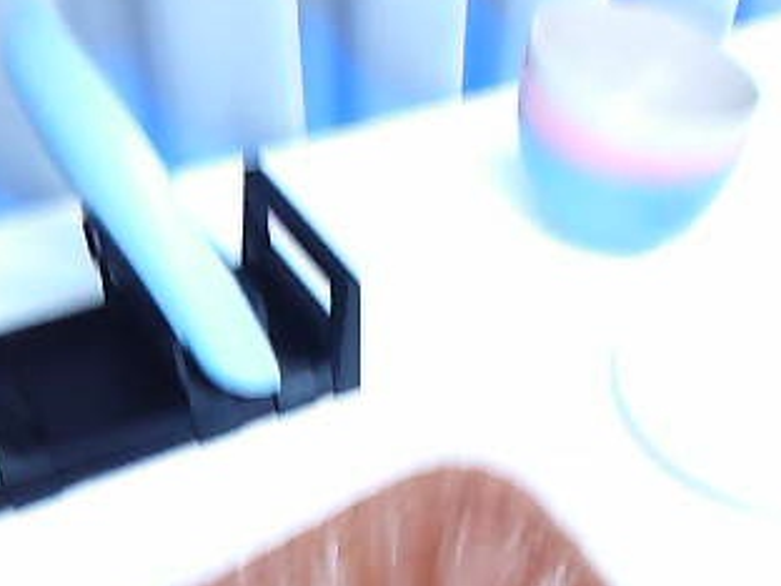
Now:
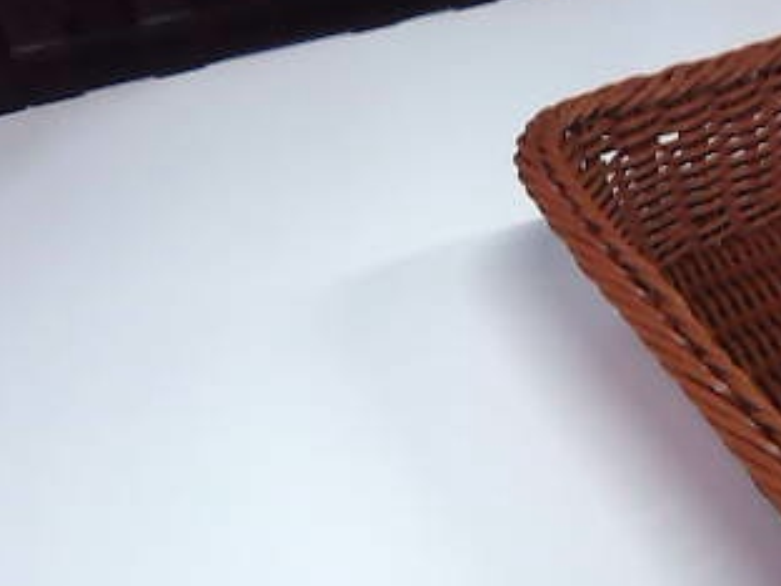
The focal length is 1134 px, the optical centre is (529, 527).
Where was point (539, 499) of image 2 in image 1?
out of view
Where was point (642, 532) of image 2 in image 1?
out of view
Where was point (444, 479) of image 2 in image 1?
out of view
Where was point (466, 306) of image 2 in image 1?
out of view
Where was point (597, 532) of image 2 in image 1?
out of view
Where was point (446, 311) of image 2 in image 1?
out of view
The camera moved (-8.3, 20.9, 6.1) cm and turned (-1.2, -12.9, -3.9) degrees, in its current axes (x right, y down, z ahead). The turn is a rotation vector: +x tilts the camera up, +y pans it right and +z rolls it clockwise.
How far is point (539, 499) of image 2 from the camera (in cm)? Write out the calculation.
Same point in image 1: out of view, so can't triangulate
Depth by eye ≈ 35.3 cm
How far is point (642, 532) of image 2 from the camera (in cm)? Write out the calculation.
Same point in image 1: out of view, so can't triangulate
Depth by eye ≈ 34.4 cm
